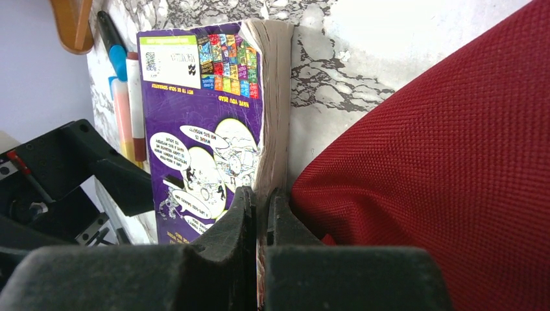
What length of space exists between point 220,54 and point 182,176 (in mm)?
88

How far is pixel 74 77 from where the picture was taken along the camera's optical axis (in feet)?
1.75

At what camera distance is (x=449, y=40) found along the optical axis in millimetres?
88

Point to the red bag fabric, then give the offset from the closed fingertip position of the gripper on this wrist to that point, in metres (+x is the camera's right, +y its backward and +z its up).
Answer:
[448,162], offset (0.060, 0.060, 0.017)

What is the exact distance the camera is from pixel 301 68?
135mm

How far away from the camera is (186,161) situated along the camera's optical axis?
0.592ft

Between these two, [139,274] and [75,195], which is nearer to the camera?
[139,274]

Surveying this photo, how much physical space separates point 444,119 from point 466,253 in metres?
0.04

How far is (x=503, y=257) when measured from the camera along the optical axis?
83 millimetres

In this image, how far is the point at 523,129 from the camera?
2.96 inches

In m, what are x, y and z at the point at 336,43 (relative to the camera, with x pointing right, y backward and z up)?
(0.025, -0.118, 0.048)

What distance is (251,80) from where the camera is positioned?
12.9 centimetres

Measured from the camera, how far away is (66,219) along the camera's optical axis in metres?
0.24

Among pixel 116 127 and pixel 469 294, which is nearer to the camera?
pixel 469 294

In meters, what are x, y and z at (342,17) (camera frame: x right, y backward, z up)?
(0.027, -0.114, 0.057)

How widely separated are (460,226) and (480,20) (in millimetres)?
63

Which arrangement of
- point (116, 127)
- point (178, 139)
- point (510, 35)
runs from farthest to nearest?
1. point (116, 127)
2. point (178, 139)
3. point (510, 35)
